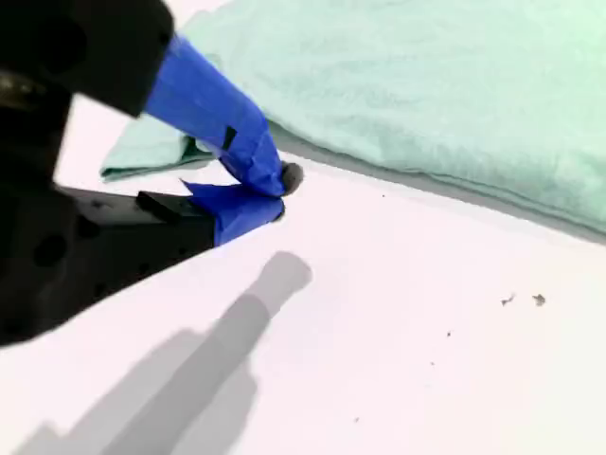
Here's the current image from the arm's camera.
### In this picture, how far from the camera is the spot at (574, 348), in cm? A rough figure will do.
The spot at (574, 348) sits about 11 centimetres away.

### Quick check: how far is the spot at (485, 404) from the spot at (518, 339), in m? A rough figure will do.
0.02 metres or so.

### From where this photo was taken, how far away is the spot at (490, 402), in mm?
Roughly 107 millimetres from the viewpoint.

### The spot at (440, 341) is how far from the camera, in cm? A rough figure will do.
It's roughly 12 centimetres from the lens.

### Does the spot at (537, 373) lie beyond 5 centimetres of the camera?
yes

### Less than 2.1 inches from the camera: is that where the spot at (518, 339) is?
no

